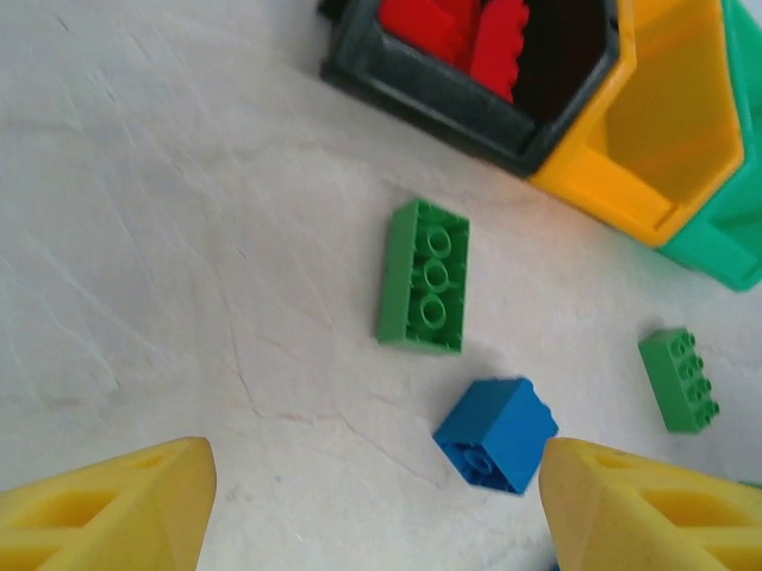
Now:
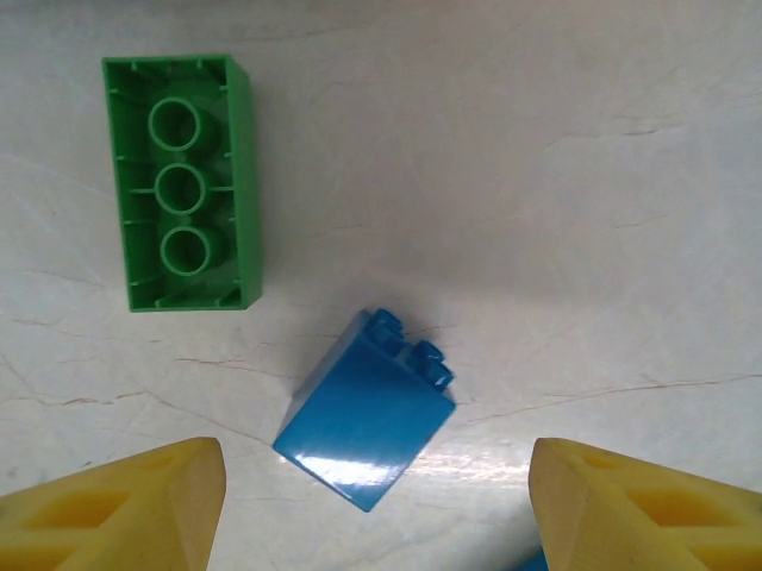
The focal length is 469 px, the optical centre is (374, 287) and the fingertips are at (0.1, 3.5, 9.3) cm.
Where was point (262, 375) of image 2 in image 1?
[416, 416]
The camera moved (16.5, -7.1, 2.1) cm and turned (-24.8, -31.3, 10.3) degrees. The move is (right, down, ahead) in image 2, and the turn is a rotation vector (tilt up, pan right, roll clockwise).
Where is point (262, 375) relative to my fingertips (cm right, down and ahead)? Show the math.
Match in image 1: (416, 416)
Lens distortion: small
Without the rotation = (416, 416) rotated by (24.8, 31.3, -10.3) degrees = (728, 171)
Parallax in x = 728 - 262 = 466 px
Pixels from centre = 728 - 374 = 354 px
Depth = (focal length * move right - pixels from centre * move ahead) / parallax = (469 * 16.5 - 354 * 2.1) / 466 = (7738.5 - 743.4) / 466 = 6995.1 / 466 = 15.0 cm
Right of the camera = (x - centre x) * depth / focal length = (262 - 374) * 15.0 / 469 = -3.6 cm
Down from the camera = (y - centre y) * depth / focal length = (375 - 287) * 15.0 / 469 = 2.8 cm
From the fingertips = (right, down, depth) - fingertips = (-3.6, 2.8, 15.0) - (0.1, 3.5, 9.3) = (-3.7, -0.7, 5.7) cm
Between the fingers? no
